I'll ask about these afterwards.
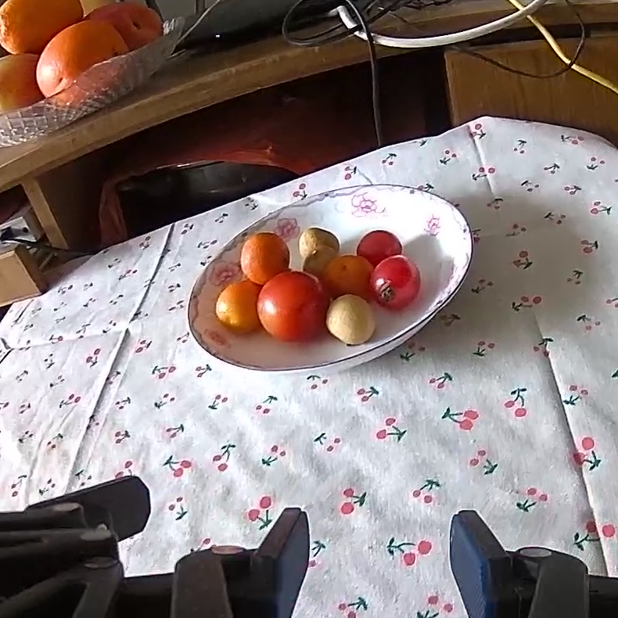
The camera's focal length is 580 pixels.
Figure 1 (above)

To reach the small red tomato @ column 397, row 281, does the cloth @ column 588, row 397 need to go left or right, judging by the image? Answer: left
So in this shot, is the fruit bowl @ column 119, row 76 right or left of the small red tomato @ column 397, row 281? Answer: left
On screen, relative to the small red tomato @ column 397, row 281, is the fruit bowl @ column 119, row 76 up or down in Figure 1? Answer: up
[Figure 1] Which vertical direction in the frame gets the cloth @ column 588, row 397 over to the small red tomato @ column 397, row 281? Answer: up
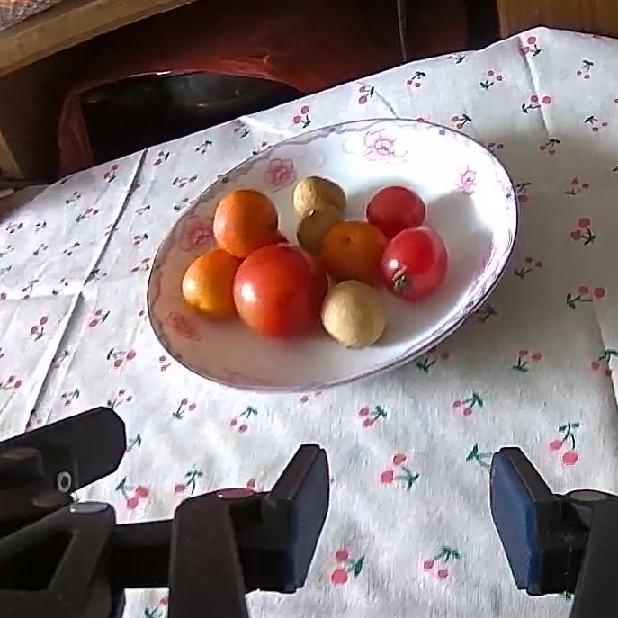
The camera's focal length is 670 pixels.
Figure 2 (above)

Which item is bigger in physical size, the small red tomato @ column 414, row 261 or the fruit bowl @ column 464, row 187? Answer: fruit bowl
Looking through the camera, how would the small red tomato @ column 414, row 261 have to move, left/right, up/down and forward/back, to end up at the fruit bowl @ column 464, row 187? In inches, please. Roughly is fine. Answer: right 1, then up 2, then forward 2
